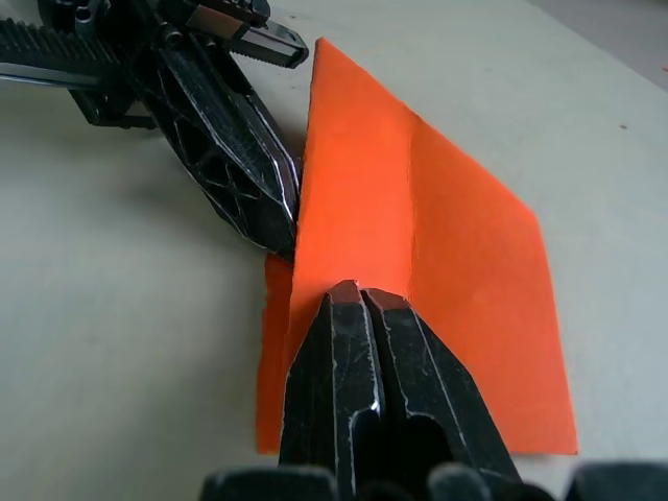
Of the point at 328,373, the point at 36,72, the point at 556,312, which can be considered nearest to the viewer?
the point at 328,373

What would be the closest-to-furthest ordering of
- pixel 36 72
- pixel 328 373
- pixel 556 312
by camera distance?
pixel 328 373
pixel 36 72
pixel 556 312

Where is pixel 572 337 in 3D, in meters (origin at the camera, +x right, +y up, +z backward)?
(0.077, -0.029, -0.131)

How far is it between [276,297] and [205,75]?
6.4 centimetres

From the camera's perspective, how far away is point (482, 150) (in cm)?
17.5

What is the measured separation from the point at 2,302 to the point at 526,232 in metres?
0.159

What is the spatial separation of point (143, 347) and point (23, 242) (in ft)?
0.159

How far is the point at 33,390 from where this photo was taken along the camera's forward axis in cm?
9.5

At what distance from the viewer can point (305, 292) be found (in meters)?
0.101

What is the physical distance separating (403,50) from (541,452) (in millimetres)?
189

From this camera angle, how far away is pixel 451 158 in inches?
5.98

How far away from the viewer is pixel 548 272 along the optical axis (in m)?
0.138

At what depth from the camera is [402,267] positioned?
0.402ft

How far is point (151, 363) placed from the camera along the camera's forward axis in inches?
4.02

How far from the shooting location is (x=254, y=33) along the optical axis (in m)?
0.127

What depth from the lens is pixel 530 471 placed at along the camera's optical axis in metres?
0.099

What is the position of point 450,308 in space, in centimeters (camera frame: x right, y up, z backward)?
(3.4, -1.8, -11.9)

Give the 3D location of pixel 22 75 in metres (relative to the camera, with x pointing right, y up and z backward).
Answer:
(-0.078, 0.043, -0.101)

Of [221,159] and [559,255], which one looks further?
[559,255]

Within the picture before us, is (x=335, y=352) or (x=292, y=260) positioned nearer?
(x=335, y=352)

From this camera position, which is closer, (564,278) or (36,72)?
(36,72)

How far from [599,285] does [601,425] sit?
2.05 inches

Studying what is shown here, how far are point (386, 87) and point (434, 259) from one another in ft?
0.322
